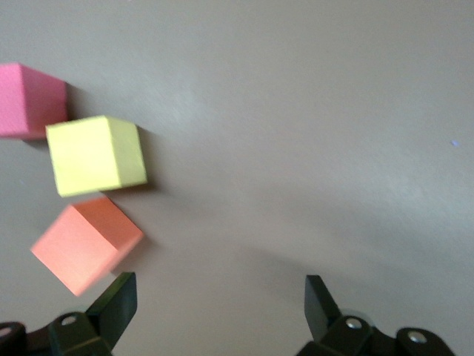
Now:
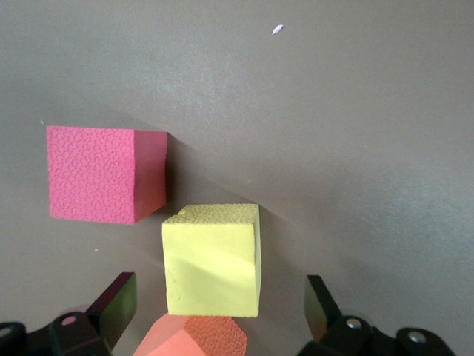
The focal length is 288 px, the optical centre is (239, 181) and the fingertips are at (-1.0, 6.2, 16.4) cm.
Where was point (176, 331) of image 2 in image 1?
[68, 209]
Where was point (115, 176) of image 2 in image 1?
[9, 98]
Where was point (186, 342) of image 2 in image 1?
[74, 215]
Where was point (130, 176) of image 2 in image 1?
[20, 96]
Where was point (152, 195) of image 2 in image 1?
[50, 120]
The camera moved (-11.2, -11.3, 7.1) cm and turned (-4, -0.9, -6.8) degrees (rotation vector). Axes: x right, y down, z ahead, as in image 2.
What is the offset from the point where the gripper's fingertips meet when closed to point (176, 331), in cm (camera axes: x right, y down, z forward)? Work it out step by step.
Same point in image 1: (68, 209)
Lens distortion: small
With the camera's turn undone = (68, 209) rotated by (4, 0.9, 6.8) degrees = (73, 169)
Disparity in y = 169 - 331 = -162 px
Pixels from centre = 169 - 181 = -12 px
Depth = (focal length * move down - pixels from centre * move ahead) / disparity = (288 * (-11.3) - (-12) * 7.1) / (-162) = (-3254.4 - (-85.2)) / (-162) = -3169.2 / (-162) = 19.6 cm
Right of the camera = (x - centre x) * depth / focal length = (176 - 239) * 19.6 / 288 = -4.3 cm
Down from the camera = (y - centre y) * depth / focal length = (331 - 181) * 19.6 / 288 = 10.2 cm
Offset = (right, down, depth) - fingertips = (-4.3, 10.2, 19.6) - (-1.0, 6.2, 16.4) = (-3.3, 4.0, 3.2) cm
Between the fingers? no
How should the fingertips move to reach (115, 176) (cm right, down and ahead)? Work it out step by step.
Same point in image 1: (9, 98)
Lens distortion: small
With the camera's turn undone = (9, 98) rotated by (4, 0.9, 6.8) degrees = (23, 50)
Disparity in y = 50 - 176 = -126 px
Pixels from centre = 50 - 181 = -131 px
Depth = (focal length * move down - pixels from centre * move ahead) / disparity = (288 * (-11.3) - (-131) * 7.1) / (-126) = (-3254.4 - (-930.1)) / (-126) = -2324.3 / (-126) = 18.4 cm
Right of the camera = (x - centre x) * depth / focal length = (115 - 239) * 18.4 / 288 = -7.9 cm
Down from the camera = (y - centre y) * depth / focal length = (176 - 181) * 18.4 / 288 = -0.3 cm
Offset = (right, down, depth) - fingertips = (-7.9, -0.3, 18.4) - (-1.0, 6.2, 16.4) = (-6.9, -6.5, 2.0) cm
Between the fingers? no
